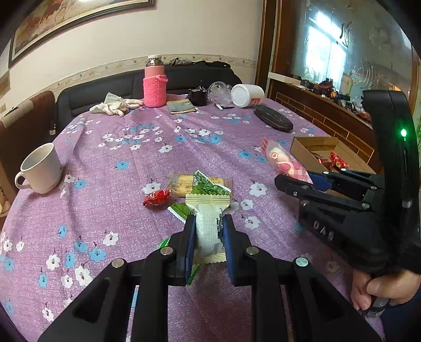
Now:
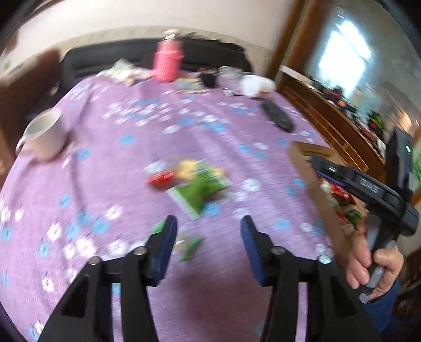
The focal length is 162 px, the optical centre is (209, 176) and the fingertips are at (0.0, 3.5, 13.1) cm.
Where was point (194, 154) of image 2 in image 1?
[192, 168]
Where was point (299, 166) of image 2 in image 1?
[306, 161]
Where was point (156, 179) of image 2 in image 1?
[154, 199]
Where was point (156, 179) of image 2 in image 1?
[154, 198]
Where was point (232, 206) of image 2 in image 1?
[242, 215]
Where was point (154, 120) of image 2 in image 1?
[148, 142]
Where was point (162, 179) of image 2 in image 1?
[160, 198]
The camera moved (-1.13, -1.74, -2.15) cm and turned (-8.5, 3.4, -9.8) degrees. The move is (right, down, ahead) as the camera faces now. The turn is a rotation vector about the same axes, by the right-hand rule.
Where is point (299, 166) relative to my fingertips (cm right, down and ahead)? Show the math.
Match in image 1: (306, 161)
Lens distortion: too large to triangulate
Depth ≈ 30.6 cm
Right of the camera ≈ 19.2 cm
Down from the camera ≈ -2.3 cm
Offset = (right, down, depth) - fingertips = (19.2, -2.3, 30.6) - (0.0, 3.5, 13.1) = (19.2, -5.8, 17.5) cm
Would the fingertips close on that exact spot? no
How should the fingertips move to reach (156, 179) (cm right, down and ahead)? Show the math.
Match in image 1: (154, 198)
Lens distortion: too large to triangulate
Depth ≈ 20.2 cm
Right of the camera ≈ -6.8 cm
Down from the camera ≈ 0.3 cm
Offset = (right, down, depth) - fingertips = (-6.8, 0.3, 20.2) - (0.0, 3.5, 13.1) = (-6.8, -3.2, 7.1) cm
Would the fingertips close on that exact spot? no
